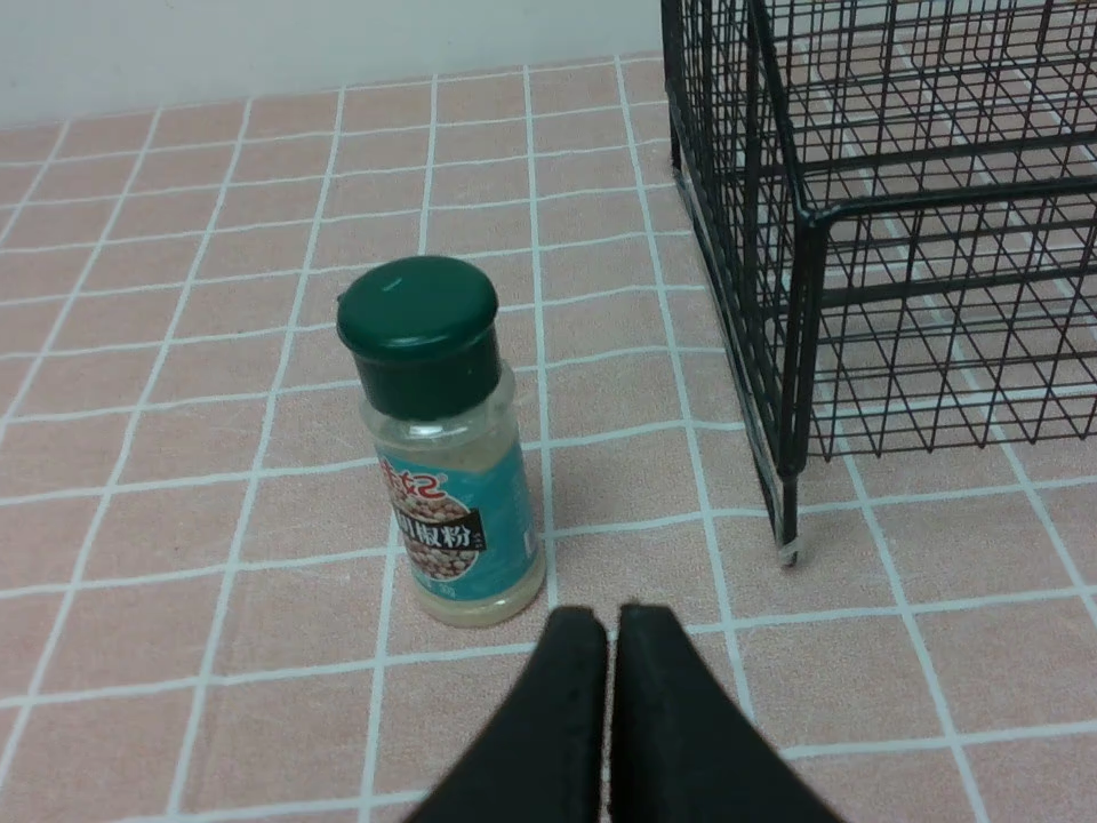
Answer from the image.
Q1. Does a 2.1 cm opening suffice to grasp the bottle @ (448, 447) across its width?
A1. no

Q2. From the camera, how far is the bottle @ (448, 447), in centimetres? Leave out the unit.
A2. 23.7

